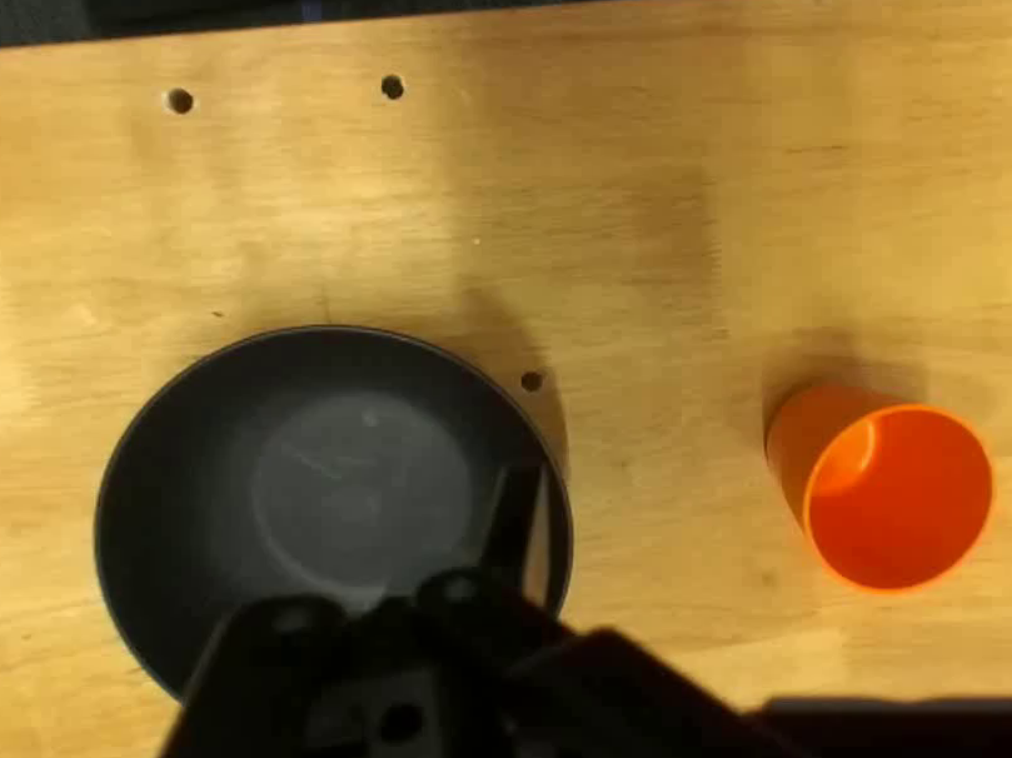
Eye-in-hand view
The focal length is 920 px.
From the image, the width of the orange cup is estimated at 9.1 centimetres.
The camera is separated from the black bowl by 39.6 centimetres.
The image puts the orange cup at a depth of 42.0 centimetres.
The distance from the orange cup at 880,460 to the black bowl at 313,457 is 25.2 centimetres.
